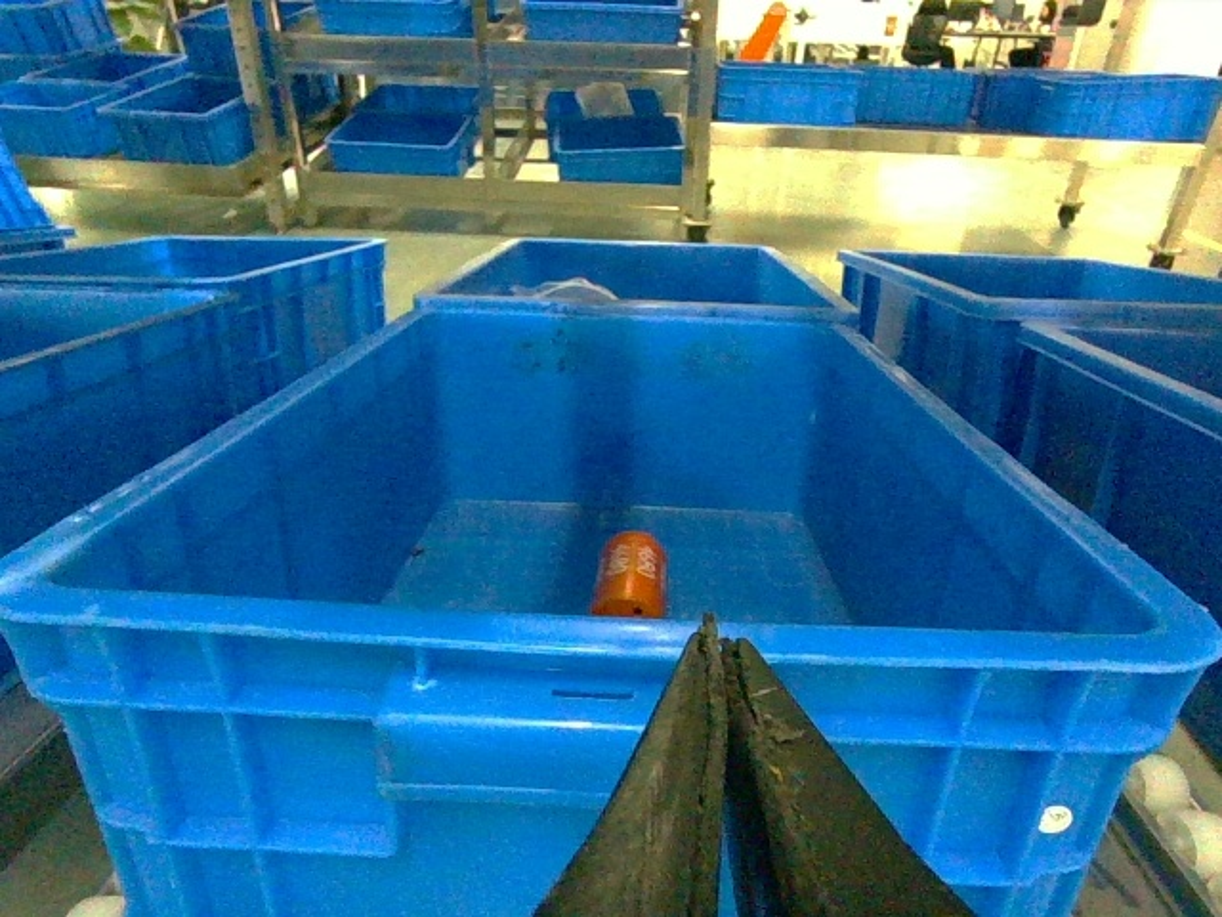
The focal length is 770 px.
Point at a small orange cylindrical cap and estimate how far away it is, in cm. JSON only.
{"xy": [629, 574], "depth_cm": 45.0}
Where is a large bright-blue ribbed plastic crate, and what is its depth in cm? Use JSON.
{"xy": [573, 717], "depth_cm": 18.2}
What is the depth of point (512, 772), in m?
0.19
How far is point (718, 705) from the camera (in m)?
0.08
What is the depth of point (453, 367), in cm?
57.8
